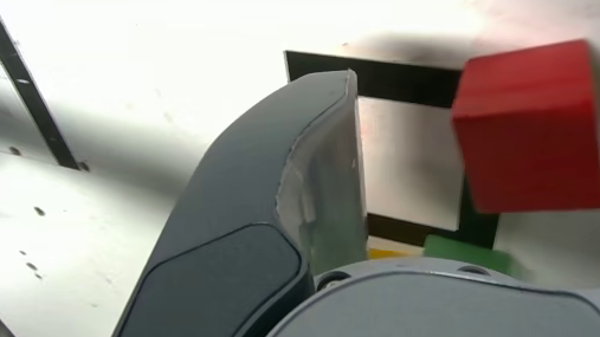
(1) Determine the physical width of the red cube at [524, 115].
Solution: 3.9 cm
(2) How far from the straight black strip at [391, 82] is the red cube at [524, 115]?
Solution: 6.6 cm
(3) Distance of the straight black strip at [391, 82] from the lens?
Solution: 18.9 cm
